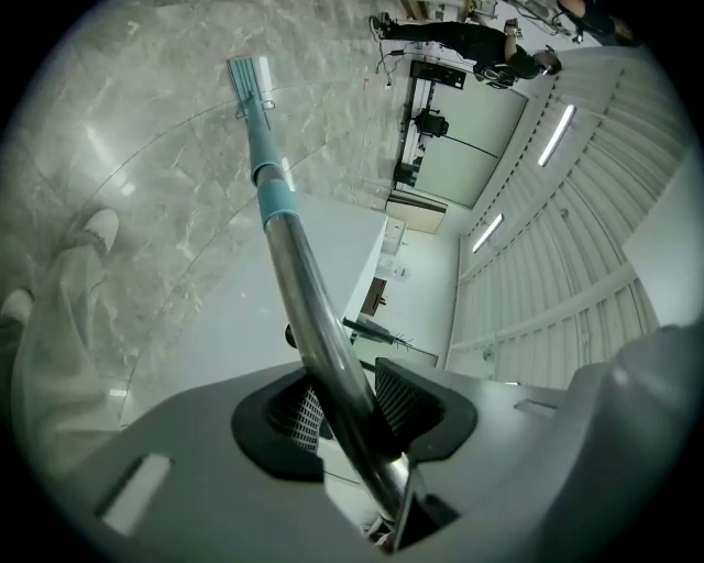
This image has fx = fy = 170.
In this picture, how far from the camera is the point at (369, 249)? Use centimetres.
70.3 cm
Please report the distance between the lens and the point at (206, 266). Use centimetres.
53.3 cm
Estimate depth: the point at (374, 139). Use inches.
68.4 in
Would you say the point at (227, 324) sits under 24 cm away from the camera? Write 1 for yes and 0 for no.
0
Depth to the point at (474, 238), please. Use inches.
172.1 in
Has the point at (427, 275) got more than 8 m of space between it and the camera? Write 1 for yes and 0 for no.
0
